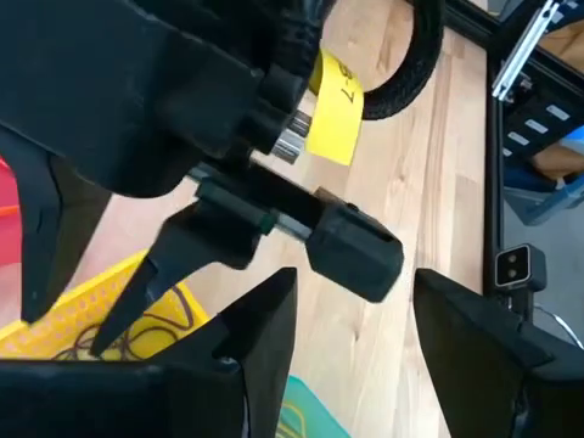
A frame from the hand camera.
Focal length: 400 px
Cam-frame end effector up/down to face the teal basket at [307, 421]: down
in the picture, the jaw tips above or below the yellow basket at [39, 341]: above
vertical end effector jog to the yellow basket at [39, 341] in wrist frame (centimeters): 9.8 down
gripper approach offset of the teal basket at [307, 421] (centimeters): 12.2
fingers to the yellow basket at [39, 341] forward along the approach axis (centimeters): 10.8
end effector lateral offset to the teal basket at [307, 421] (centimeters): 1.4 left
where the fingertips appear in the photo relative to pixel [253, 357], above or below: above
